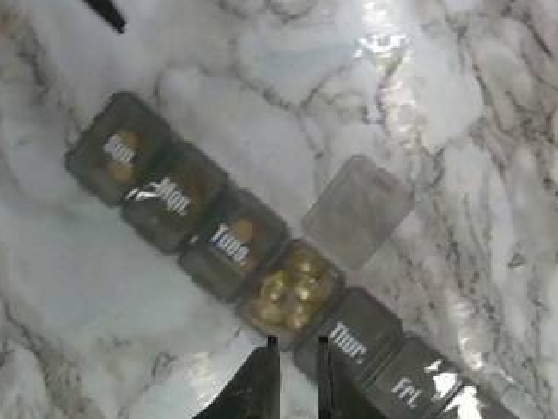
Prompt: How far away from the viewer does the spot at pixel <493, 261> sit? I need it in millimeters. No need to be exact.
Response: 264 mm.

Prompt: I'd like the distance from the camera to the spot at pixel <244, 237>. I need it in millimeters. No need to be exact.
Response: 255 mm.

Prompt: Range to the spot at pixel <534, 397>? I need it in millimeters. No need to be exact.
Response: 261 mm.

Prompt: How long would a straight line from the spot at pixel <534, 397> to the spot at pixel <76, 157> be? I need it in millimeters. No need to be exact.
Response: 204 mm.

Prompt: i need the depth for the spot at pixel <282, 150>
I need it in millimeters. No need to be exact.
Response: 277 mm.

